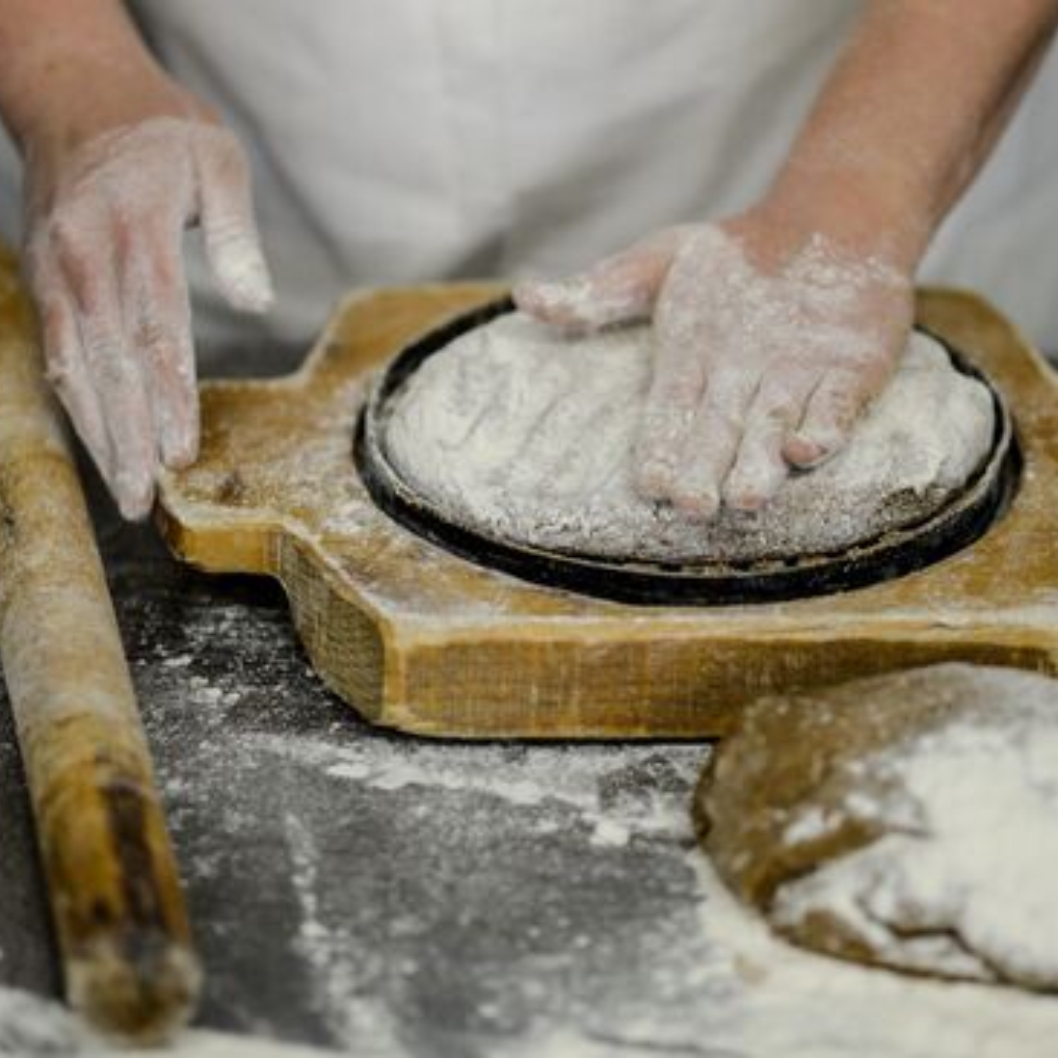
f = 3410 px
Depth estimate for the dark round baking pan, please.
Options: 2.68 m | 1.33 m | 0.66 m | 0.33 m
1.33 m
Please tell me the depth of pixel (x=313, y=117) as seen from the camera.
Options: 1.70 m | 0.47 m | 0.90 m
1.70 m
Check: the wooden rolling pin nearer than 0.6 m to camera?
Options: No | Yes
No
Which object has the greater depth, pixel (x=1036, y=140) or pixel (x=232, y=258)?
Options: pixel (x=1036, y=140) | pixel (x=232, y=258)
pixel (x=1036, y=140)
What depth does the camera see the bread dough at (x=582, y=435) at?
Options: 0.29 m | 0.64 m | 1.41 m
1.41 m
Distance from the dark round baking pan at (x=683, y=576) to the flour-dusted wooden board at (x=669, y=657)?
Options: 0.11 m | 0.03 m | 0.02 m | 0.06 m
0.03 m
